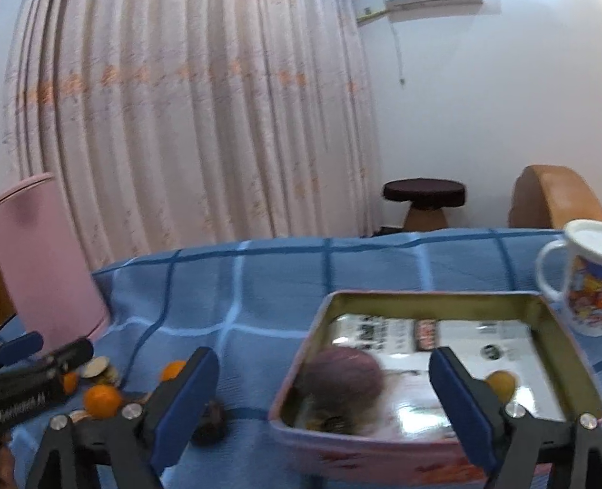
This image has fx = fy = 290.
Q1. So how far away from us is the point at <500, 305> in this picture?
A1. 21.2 centimeters.

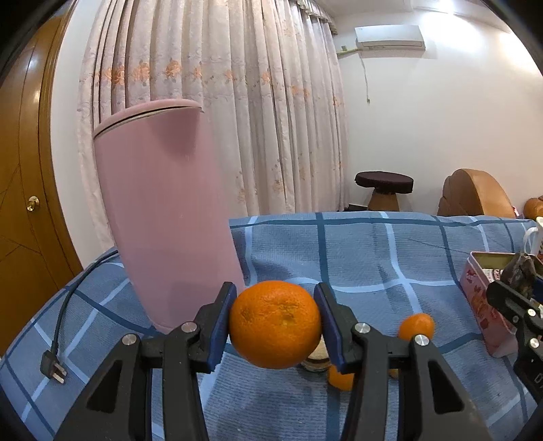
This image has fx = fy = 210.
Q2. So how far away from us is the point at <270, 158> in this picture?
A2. 125.6 centimeters.

